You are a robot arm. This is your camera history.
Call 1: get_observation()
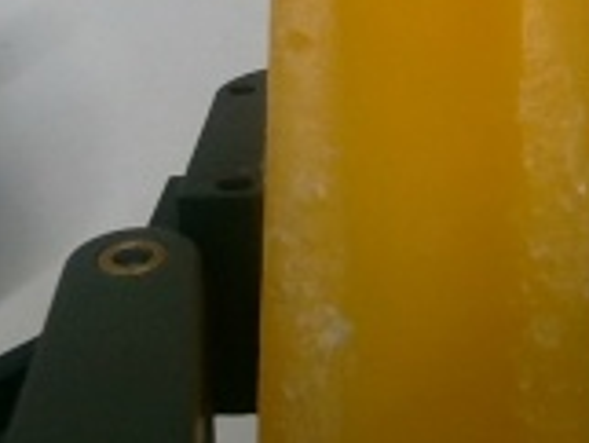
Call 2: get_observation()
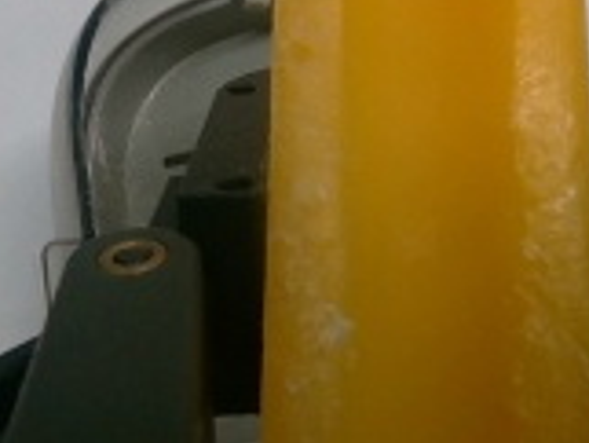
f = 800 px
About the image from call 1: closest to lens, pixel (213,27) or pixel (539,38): Pixel (539,38)
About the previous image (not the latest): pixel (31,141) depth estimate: 227 millimeters
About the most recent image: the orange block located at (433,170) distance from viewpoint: 75 millimeters
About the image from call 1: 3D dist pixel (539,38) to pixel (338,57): 20 millimeters
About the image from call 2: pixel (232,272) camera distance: 86 millimeters
